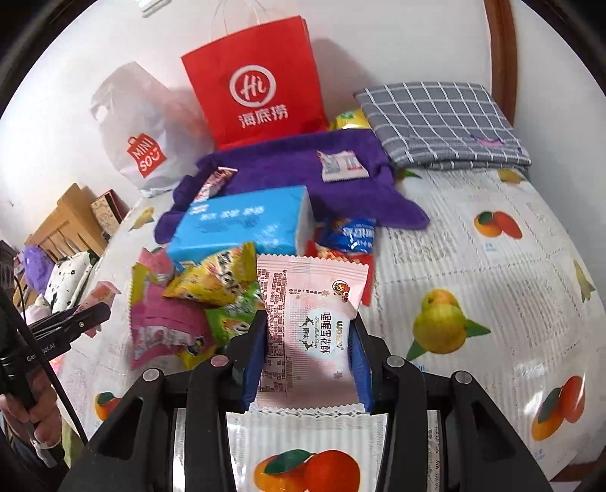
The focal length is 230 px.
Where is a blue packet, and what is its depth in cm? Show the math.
Location: (341, 234)
Edge pixels: (320, 234), (373, 236)
Apparent size = sqrt((373 - 320)^2 + (236 - 234)^2) = 53 px
True size ≈ 5.8 cm
Distance from the camera = focal length * true size / apparent size = 230 * 5.8 / 53 = 25.2 cm
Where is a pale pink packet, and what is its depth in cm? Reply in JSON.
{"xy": [312, 298], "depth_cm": 10.4}
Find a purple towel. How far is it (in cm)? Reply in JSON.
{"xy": [289, 161], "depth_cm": 39.8}
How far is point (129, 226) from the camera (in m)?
0.407
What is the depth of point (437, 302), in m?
0.190
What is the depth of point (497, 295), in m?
0.175
